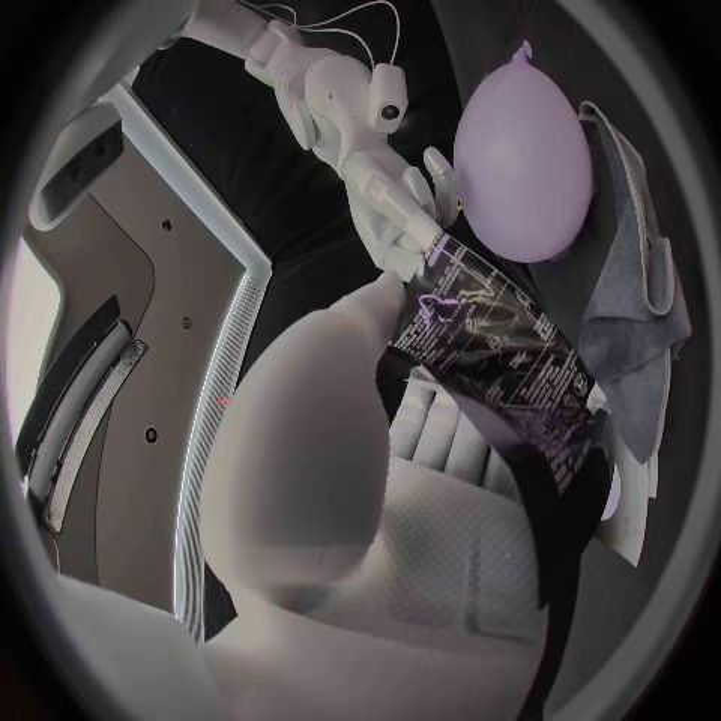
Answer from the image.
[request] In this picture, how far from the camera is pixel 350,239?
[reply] The distance from the camera to pixel 350,239 is 119.0cm.
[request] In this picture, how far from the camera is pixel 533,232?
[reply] The distance from the camera to pixel 533,232 is 14.0cm.
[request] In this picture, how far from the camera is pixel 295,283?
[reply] The distance from the camera to pixel 295,283 is 134.2cm.
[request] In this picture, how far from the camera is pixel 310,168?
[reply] The distance from the camera to pixel 310,168 is 104.6cm.
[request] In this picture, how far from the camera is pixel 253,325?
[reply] The distance from the camera to pixel 253,325 is 141.2cm.
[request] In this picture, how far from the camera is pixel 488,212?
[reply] The distance from the camera to pixel 488,212 is 16.4cm.
